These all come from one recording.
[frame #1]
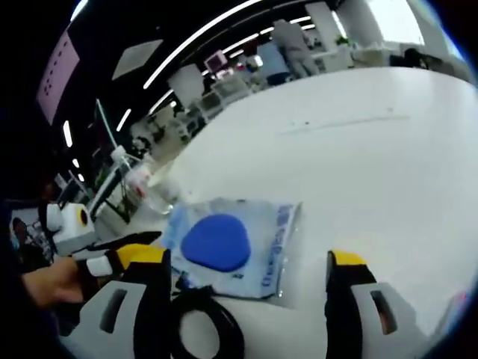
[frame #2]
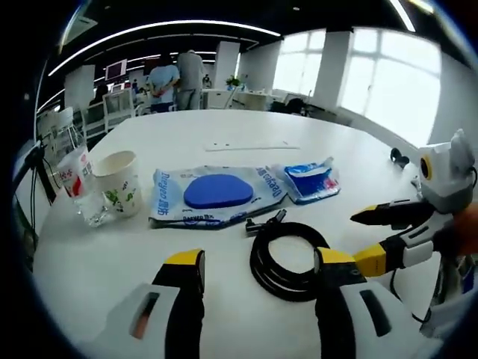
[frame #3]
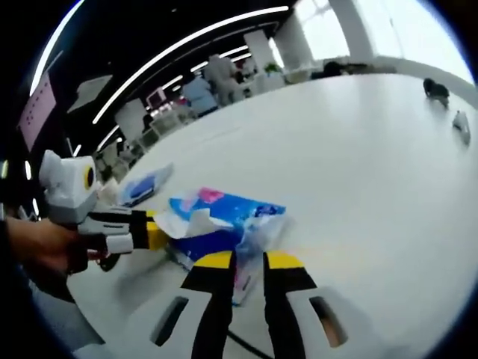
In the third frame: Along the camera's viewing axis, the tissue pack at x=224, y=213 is 0.167 m out.
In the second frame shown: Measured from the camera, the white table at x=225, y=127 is 0.565 m away.
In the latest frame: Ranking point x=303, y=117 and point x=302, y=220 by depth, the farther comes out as point x=303, y=117.
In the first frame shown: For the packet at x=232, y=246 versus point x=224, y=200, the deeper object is point x=224, y=200.
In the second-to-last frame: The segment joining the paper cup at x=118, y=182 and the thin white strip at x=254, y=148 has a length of 0.352 m.
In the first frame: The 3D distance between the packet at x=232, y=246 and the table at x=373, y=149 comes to 0.234 m.
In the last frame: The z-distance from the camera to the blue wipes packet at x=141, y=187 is 0.377 m.
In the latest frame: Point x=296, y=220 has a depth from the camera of 0.152 m.
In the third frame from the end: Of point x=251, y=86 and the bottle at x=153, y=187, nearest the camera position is the bottle at x=153, y=187.
